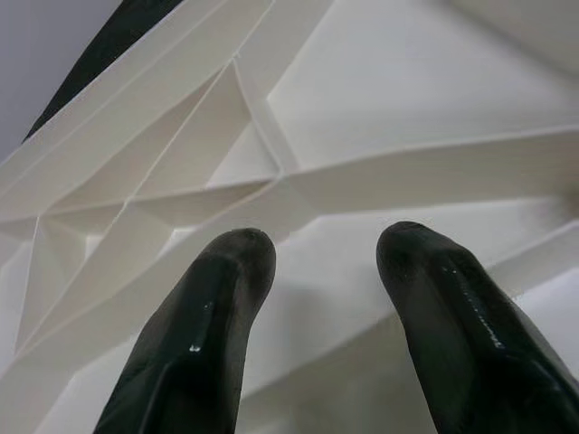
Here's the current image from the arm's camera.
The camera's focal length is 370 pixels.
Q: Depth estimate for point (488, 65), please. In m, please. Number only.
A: 0.147
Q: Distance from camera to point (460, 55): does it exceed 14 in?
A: no
